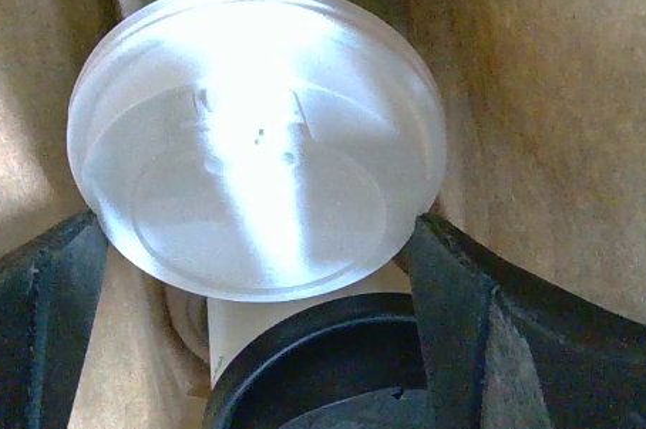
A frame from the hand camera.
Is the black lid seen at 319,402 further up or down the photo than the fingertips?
Down.
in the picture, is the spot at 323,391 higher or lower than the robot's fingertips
Lower.
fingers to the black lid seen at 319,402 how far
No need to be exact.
2 in.
